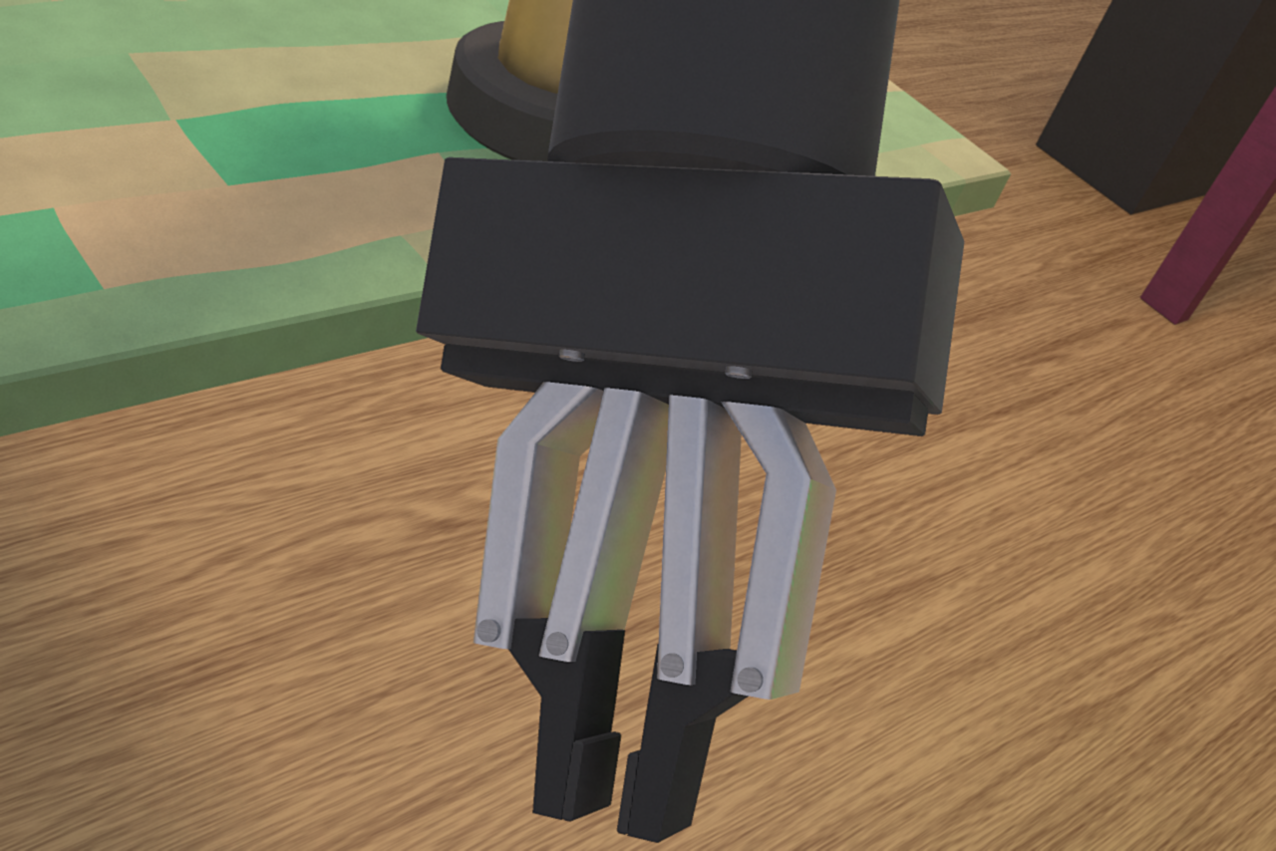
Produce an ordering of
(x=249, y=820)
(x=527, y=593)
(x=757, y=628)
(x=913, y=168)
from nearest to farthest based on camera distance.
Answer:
(x=757, y=628) → (x=527, y=593) → (x=913, y=168) → (x=249, y=820)

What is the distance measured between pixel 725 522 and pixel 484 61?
0.48 metres

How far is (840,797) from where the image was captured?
5.084 ft

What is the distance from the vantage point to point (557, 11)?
65.2 centimetres

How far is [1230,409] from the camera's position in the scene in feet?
8.06

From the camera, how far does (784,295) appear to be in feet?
0.78

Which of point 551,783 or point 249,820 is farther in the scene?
point 249,820

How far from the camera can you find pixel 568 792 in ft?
0.82

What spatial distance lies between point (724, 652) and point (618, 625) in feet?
0.09

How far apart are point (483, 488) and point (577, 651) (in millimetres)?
1530

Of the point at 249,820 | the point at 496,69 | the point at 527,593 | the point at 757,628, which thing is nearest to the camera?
the point at 757,628

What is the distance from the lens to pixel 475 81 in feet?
2.21

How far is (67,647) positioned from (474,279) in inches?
52.31

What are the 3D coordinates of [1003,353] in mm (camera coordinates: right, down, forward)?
(667, -132, 2385)

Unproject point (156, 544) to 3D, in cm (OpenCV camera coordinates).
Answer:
(-57.3, 14.2, 155.3)

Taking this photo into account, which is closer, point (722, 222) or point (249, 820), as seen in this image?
point (722, 222)

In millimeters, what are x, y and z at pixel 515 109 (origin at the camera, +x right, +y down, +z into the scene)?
(-62, -161, 665)

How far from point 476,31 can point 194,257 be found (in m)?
0.23

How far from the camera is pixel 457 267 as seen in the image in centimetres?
26.0

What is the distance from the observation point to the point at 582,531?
0.25 metres

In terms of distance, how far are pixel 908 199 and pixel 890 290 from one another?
1.7cm

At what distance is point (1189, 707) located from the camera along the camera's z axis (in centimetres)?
182.7
